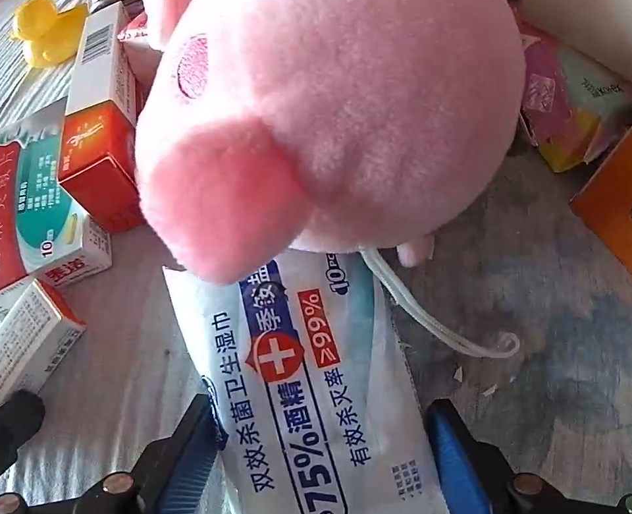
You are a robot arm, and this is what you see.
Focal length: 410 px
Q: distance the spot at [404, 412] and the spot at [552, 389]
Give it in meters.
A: 0.062 m
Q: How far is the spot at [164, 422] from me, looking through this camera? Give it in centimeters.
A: 12.0 cm
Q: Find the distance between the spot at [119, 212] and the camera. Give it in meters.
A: 0.143 m
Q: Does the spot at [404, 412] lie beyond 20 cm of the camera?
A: no
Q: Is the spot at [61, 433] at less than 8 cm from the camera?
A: no
